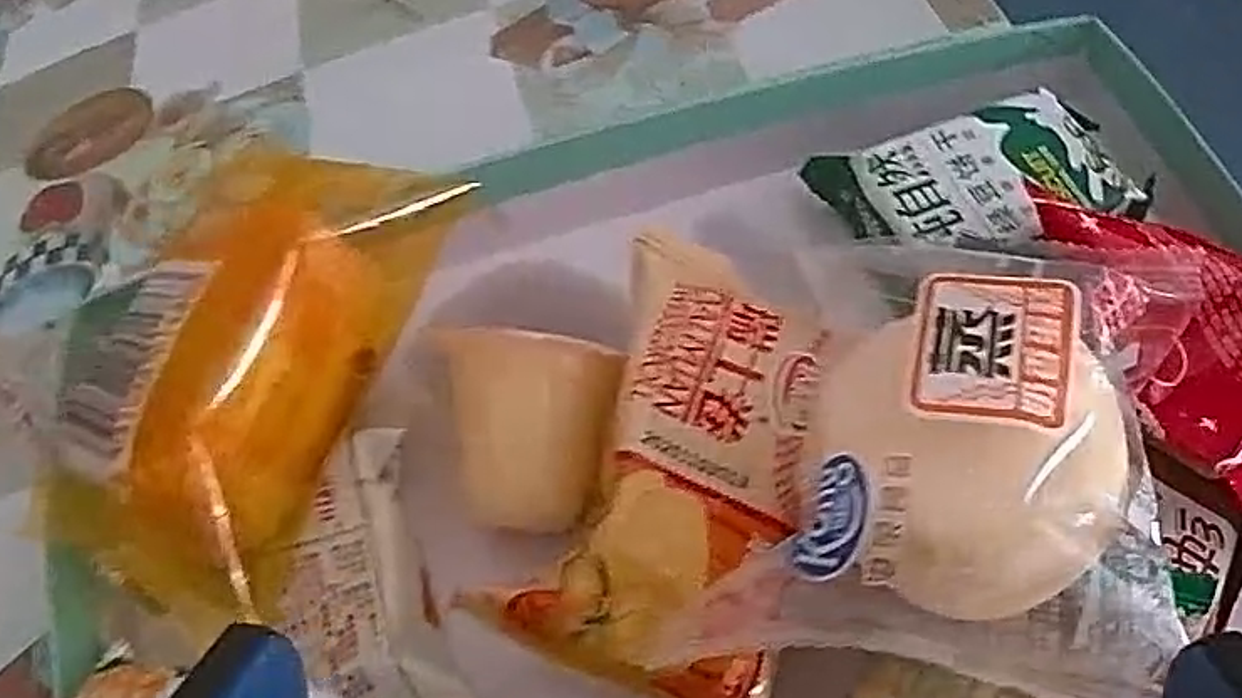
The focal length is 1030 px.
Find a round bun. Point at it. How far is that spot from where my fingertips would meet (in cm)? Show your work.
Where the fingertips would meet: pixel (733, 614), depth ≈ 12.9 cm
Round bun: pixel (1009, 507), depth ≈ 14.3 cm
Ahead = object depth − fingertip depth = 14.3 − 12.9 = 1.4 cm
Right of the fingertips ≈ 4.0 cm
Down from the fingertips ≈ -1.1 cm
Distance = √(ahead² + right² + down²) = √(1.4² + 4.0² + (-1.1)²) = 4.4 cm
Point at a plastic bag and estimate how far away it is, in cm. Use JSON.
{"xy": [217, 378], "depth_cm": 17.8}
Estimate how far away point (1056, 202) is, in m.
0.24
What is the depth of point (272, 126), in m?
0.30
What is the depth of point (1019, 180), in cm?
24.3
